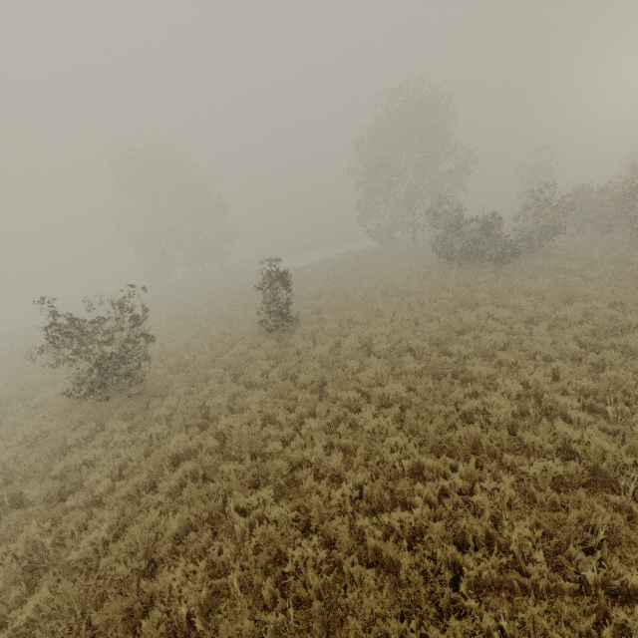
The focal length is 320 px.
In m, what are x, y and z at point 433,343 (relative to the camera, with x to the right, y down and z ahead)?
(3.82, 0.82, 10.69)

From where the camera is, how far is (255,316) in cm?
1811

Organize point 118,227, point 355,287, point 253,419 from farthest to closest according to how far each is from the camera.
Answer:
1. point 118,227
2. point 355,287
3. point 253,419

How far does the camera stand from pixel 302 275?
28.8 metres

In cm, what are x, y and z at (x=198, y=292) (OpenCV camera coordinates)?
(-1201, -264, 3189)

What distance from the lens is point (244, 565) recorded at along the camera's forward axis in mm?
4820

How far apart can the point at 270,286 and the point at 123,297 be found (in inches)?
235

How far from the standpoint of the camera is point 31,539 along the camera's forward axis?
5.62 meters

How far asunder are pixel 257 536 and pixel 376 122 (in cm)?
3239

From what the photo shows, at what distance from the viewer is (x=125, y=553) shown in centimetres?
516

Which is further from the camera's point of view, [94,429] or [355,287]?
[355,287]

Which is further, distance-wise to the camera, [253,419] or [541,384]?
[253,419]

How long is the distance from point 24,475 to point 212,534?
5.93 meters

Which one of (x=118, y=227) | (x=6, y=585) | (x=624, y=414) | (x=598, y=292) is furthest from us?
(x=118, y=227)

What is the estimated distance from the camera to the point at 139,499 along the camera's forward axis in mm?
6531

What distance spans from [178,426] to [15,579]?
3.68 meters

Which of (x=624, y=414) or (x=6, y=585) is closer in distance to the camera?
(x=6, y=585)

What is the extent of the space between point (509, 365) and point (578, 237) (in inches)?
758

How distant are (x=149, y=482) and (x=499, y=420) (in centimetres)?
757

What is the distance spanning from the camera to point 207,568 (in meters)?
5.01

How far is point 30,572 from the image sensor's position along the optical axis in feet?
18.2

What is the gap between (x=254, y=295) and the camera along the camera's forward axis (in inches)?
933

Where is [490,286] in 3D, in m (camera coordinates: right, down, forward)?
(8.06, -1.52, 14.95)
